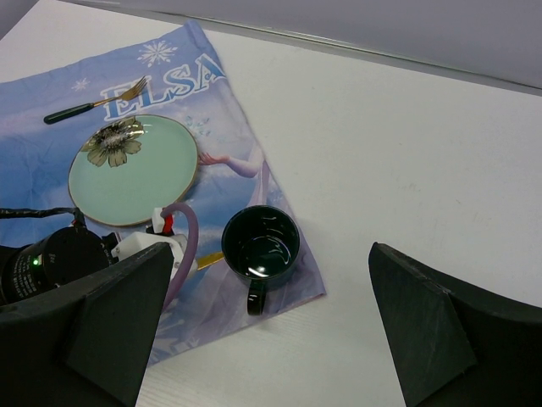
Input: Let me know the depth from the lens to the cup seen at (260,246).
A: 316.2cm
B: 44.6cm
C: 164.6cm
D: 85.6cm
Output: B: 44.6cm
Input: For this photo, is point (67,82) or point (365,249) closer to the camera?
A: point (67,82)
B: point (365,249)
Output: B: point (365,249)
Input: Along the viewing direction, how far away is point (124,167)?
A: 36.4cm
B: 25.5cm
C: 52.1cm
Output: C: 52.1cm
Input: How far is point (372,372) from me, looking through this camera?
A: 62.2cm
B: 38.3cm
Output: B: 38.3cm
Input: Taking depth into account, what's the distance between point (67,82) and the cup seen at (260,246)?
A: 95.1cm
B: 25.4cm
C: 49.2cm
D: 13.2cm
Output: C: 49.2cm
